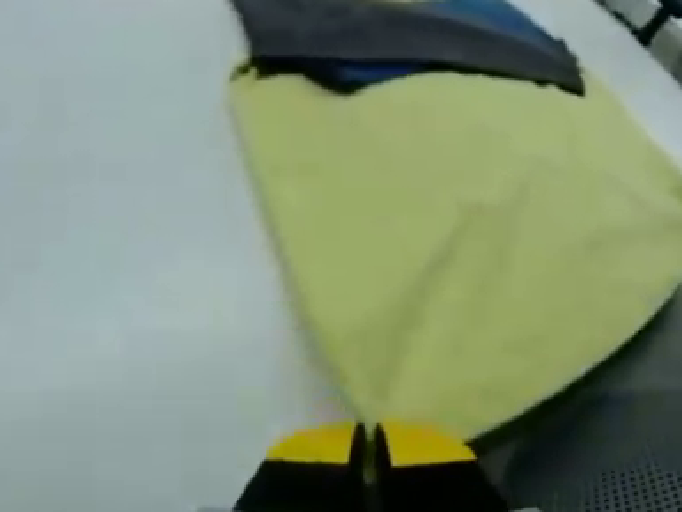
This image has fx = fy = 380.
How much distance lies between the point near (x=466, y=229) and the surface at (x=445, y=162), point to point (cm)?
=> 4.7 cm.
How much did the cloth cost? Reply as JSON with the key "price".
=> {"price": "can't tell from the photo"}
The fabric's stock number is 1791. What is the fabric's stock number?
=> It's 1791.
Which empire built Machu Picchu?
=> The Inca Empire built Machu Picchu.
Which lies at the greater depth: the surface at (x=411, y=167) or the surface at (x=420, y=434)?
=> The surface at (x=411, y=167).
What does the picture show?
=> A gripper with yellow and black fingers is at the corner of a yellow-green cloth, with dark grey and blue fabric at the cloth's far end.
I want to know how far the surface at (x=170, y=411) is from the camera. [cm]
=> 13.0 cm.
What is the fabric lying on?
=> It is lying on a smooth white surface, like a tabletop.
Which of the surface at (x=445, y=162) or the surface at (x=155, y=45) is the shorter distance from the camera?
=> The surface at (x=445, y=162).
